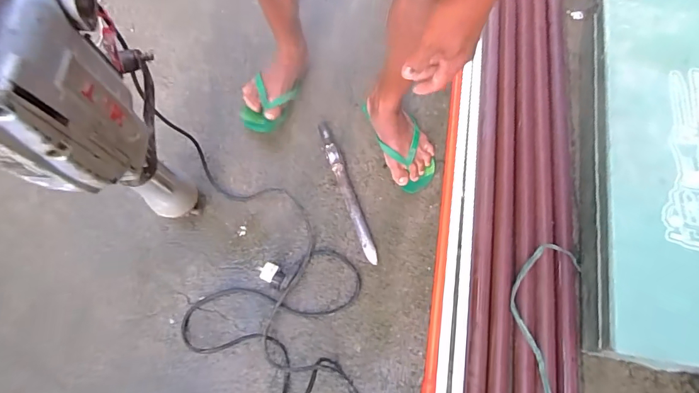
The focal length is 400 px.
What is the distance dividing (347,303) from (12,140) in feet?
1.984

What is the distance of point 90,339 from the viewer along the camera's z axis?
0.789 meters

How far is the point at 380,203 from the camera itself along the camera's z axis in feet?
2.929

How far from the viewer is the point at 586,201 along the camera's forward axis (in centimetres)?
80.3

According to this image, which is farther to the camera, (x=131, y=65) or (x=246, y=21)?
(x=246, y=21)

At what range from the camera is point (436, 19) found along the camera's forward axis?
0.471m

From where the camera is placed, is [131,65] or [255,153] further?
[255,153]

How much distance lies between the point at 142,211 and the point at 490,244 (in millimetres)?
747

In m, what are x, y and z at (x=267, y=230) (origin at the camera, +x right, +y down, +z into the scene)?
(-0.178, 0.075, 0.872)

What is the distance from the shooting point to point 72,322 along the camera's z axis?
2.610 feet

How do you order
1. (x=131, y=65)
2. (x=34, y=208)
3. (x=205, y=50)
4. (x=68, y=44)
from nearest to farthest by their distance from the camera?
(x=68, y=44)
(x=131, y=65)
(x=34, y=208)
(x=205, y=50)

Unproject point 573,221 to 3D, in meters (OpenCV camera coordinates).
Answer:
(0.456, 0.051, 0.815)

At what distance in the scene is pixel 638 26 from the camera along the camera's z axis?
30.08 inches

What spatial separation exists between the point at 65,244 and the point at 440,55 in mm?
845

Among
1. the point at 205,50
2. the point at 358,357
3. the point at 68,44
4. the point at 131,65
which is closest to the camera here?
the point at 68,44

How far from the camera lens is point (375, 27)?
1052 mm

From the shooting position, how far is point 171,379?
773mm

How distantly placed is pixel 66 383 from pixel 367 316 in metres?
0.589

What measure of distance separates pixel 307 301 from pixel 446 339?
284 mm

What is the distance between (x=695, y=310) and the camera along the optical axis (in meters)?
0.612

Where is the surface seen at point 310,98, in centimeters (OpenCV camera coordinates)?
(-9.3, -23.4, 96.1)

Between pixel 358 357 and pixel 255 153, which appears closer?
pixel 358 357

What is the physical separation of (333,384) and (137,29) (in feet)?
3.122
